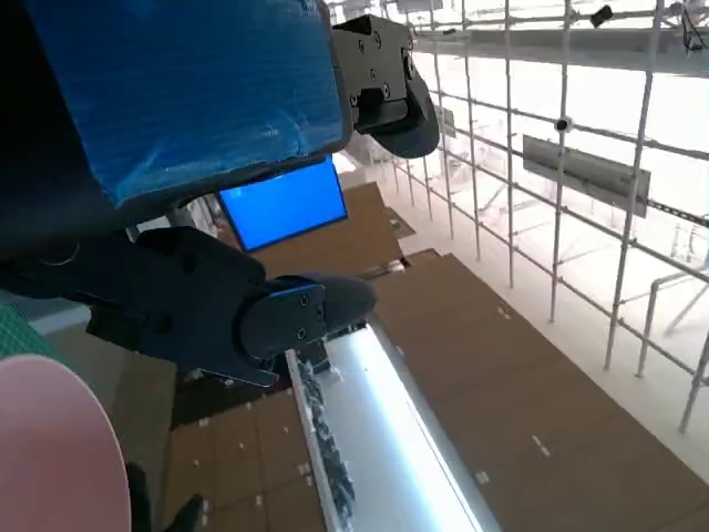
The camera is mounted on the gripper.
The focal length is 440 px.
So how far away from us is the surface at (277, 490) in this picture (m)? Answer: 2.163 m
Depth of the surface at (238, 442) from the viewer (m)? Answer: 2.412 m
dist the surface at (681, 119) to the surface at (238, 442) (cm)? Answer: 317.4 cm
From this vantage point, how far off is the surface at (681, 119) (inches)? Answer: 99.8 in
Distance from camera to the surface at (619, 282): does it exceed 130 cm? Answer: yes
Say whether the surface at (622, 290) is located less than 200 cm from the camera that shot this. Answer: no
